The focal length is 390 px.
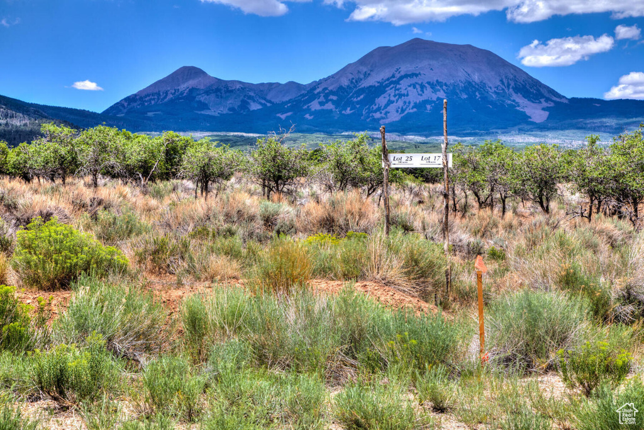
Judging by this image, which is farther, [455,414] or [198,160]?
[198,160]

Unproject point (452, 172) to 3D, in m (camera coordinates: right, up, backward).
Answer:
(7.66, 2.47, -22.66)

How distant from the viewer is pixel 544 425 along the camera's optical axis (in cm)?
278

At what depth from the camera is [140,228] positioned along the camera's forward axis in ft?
30.4

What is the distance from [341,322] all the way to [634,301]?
15.6 ft

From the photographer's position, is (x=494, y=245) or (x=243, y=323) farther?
(x=494, y=245)

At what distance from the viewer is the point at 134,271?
6.57m

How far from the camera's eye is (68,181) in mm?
16719

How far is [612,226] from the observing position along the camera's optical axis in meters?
11.2

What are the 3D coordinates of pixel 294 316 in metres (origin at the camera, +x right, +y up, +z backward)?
(-0.31, -1.15, -4.39)

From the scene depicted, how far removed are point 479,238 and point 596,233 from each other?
387 centimetres

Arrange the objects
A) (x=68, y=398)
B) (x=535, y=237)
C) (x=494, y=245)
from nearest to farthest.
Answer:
1. (x=68, y=398)
2. (x=535, y=237)
3. (x=494, y=245)

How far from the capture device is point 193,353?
412 centimetres

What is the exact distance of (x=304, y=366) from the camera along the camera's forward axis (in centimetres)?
382

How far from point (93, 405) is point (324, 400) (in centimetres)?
178

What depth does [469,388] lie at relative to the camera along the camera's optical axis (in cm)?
337

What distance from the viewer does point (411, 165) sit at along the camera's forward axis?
7504 millimetres

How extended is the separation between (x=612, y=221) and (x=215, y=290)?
12.9 meters

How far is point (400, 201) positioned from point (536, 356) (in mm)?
13569

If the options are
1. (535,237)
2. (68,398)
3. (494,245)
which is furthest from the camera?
(494,245)

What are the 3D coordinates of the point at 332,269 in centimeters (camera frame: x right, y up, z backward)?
(19, -98, -689)

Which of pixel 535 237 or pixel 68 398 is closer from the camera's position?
pixel 68 398

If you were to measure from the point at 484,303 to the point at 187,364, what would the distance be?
5329mm
